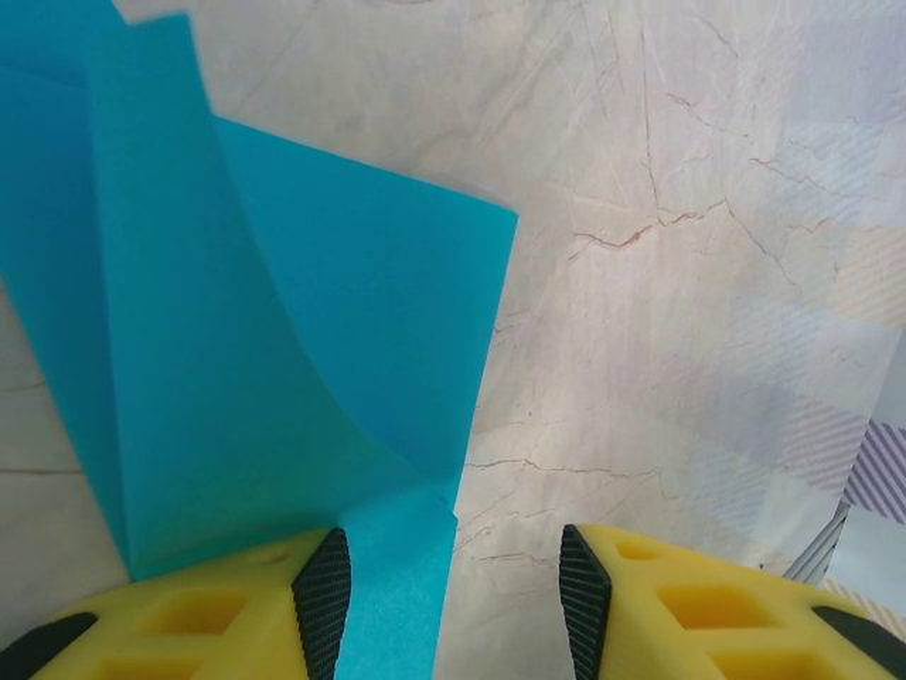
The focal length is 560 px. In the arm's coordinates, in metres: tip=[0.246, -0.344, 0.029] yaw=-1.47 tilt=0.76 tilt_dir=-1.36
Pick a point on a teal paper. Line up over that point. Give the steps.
Teal paper: at (255, 353)
Spot straight below the gripper: (408, 521)
Offset right in the picture ~ -0.023 m
Offset up in the picture ~ 0.040 m
Picture right, in the arm's axes = (cos(yaw), sin(yaw)) = (cos(-1.47), sin(-1.47)) = (0.101, -0.995)
Picture up, in the arm's axes = (-sin(yaw), cos(yaw)) = (0.995, 0.101)
Move = offset right * picture right + offset up * picture up = -0.023 * (0.101, -0.995) + 0.040 * (0.995, 0.101) = (0.037, 0.027) m
New position = tip + move = (0.246, -0.344) + (0.037, 0.027) = (0.283, -0.317) m
Distance to move = sqrt(0.037**2 + 0.027**2) = 0.046 m
Already lined up (within 0.02 m)? 0.046 >= 0.02, so no
